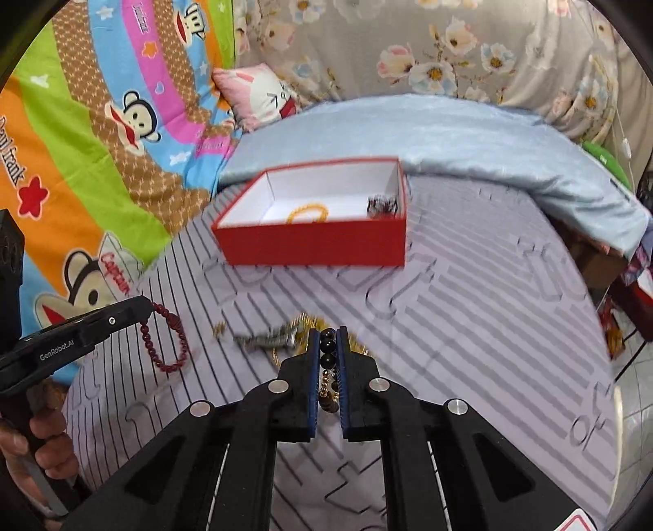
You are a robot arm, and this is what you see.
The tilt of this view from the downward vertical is 48 degrees.
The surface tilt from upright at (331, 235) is 2 degrees.
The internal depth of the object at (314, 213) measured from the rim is 6.2 centimeters.
